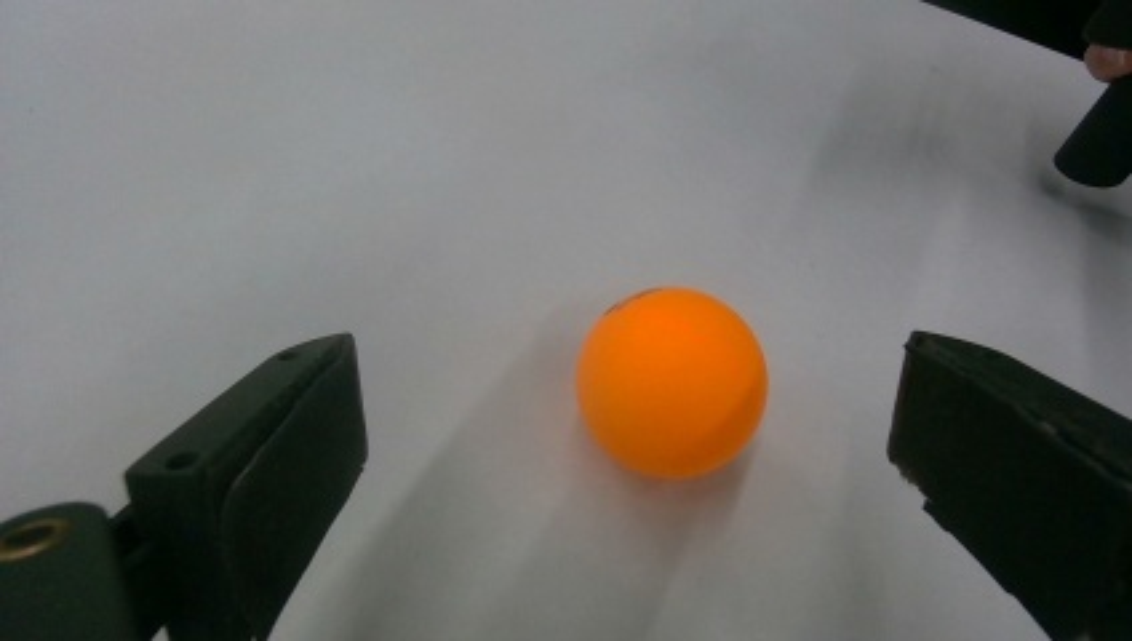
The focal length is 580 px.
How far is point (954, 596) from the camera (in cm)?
12.8
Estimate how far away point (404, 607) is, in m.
0.11
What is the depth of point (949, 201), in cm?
22.1
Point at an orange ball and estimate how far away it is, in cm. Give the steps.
Pixel: (671, 364)
Opposite edges: (578, 383), (767, 383)
Span in pixels = 767 − 578 = 189 px
True span ≈ 3.8 cm
Depth = focal length × true span / span in pixels = 580 × 3.8 / 189 = 11.7 cm
